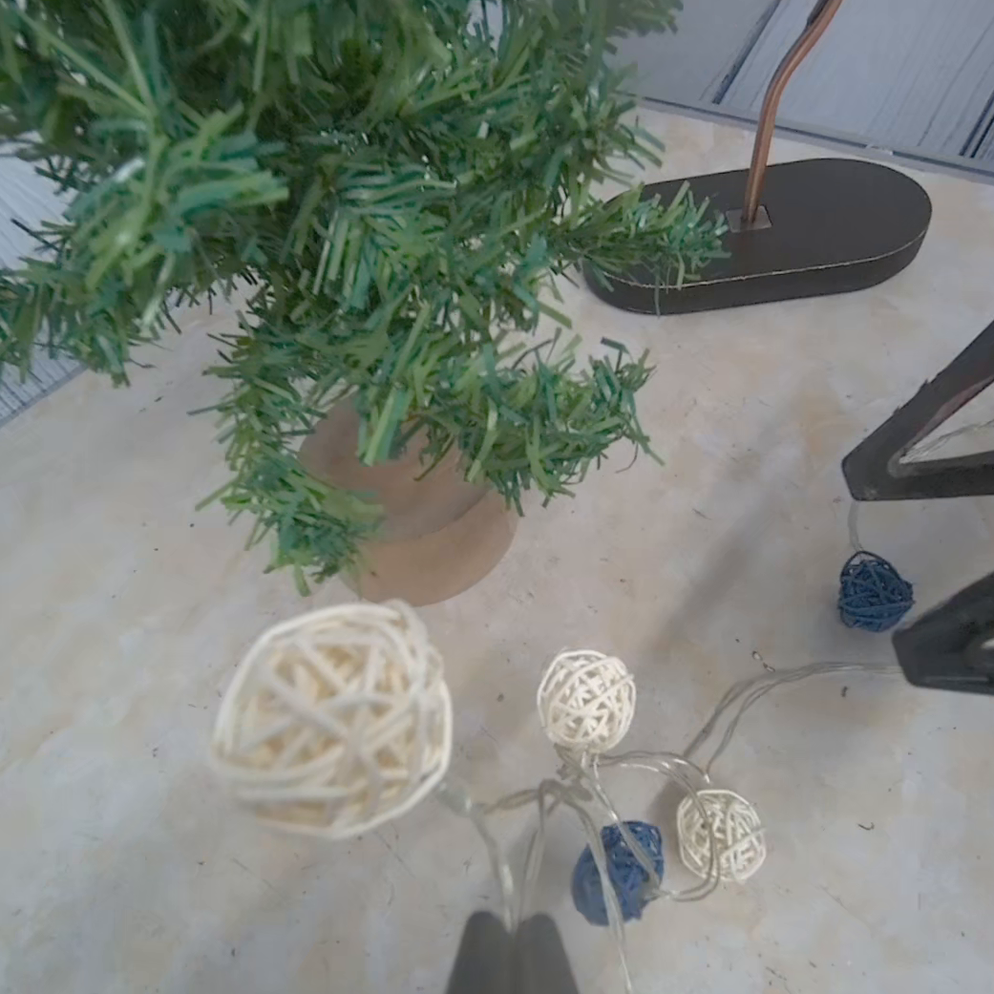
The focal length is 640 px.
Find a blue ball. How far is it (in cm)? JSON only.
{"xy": [874, 589], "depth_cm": 27.5}
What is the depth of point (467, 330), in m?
0.169
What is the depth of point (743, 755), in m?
0.259
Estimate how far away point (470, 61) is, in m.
0.145
